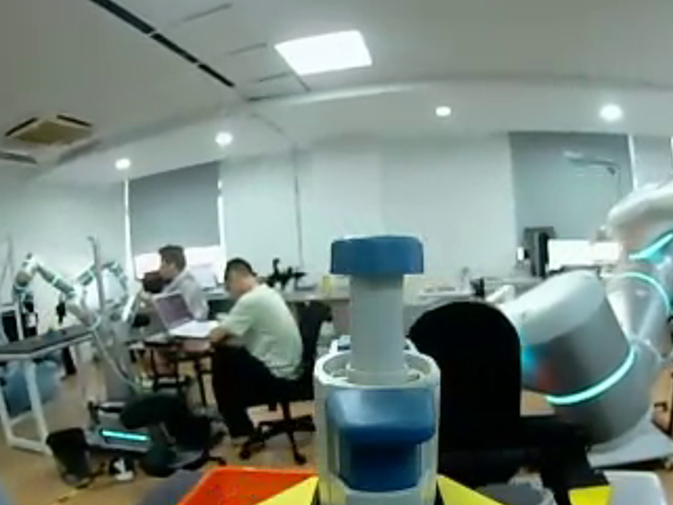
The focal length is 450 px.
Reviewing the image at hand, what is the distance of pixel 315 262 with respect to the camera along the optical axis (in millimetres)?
5474

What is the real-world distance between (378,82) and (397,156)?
169.9 cm

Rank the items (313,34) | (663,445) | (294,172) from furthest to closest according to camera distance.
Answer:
(294,172) → (313,34) → (663,445)

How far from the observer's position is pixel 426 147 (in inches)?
207.87

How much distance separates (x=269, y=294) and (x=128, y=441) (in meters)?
1.305

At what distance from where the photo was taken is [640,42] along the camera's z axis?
244.0 cm

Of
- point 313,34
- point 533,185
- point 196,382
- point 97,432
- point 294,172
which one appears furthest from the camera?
point 294,172

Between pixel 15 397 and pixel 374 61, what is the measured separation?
4266 mm

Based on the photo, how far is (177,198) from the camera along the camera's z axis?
235.90 inches

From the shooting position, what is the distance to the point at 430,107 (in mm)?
4255

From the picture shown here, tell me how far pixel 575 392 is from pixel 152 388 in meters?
2.944

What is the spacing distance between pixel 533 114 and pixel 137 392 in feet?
14.954

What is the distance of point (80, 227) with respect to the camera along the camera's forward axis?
17.852 ft

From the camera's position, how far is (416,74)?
361.8 centimetres

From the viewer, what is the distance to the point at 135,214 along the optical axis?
6.139 m

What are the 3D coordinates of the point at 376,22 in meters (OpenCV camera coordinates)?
(0.230, -1.533, 2.651)

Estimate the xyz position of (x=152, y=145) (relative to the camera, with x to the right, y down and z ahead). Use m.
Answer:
(-2.075, -1.247, 4.630)

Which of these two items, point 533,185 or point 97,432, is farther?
point 533,185

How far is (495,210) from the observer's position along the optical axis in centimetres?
516.0

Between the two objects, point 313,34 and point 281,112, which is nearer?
point 313,34

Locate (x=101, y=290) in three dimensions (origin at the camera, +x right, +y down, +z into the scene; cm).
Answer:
(-166.5, 21.7, 283.4)

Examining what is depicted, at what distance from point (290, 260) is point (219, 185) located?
145.1 centimetres

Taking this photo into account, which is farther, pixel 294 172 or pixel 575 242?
pixel 294 172
